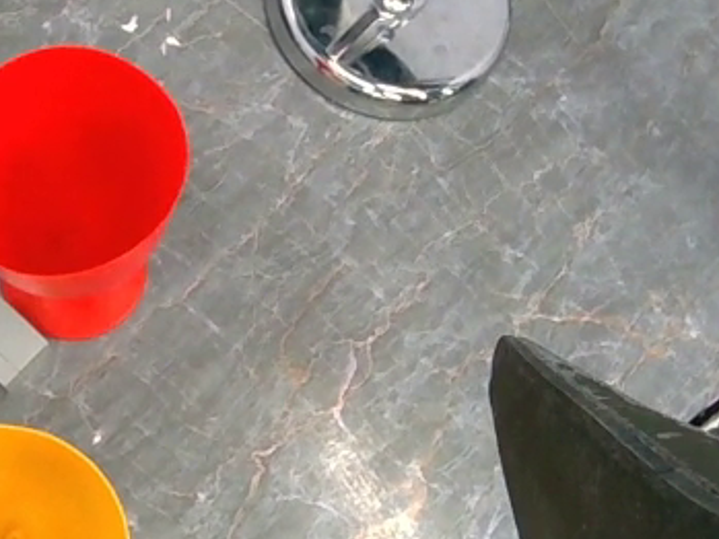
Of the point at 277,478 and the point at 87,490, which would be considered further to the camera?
the point at 277,478

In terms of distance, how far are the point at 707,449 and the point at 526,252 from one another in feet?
1.385

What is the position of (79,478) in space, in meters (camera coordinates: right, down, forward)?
(-0.090, 0.067, 0.276)

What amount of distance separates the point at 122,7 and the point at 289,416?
0.245 m

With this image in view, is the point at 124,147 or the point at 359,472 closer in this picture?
the point at 124,147

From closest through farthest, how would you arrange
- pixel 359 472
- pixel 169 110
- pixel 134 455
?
pixel 169 110 → pixel 134 455 → pixel 359 472

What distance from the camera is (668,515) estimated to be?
0.308 feet

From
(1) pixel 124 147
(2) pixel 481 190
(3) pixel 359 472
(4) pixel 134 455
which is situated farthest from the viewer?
(2) pixel 481 190

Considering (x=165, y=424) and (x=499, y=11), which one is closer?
(x=165, y=424)

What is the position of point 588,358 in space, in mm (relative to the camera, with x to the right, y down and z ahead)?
(124, 49, 514)

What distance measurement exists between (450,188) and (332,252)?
8.1 cm

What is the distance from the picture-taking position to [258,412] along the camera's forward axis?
1.488 ft

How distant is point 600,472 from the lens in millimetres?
110

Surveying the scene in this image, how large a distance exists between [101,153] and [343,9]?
0.700 feet

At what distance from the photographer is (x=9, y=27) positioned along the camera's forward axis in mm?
463

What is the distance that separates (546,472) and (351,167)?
1.260ft

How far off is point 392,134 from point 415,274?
0.082 metres

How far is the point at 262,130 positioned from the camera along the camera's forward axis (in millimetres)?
491

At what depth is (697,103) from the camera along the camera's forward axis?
578 mm

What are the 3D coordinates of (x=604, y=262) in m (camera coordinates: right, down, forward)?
(0.138, -0.005, 0.532)

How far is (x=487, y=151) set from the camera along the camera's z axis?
1.730ft

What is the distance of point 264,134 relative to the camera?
1.609ft

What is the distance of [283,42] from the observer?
1.634ft
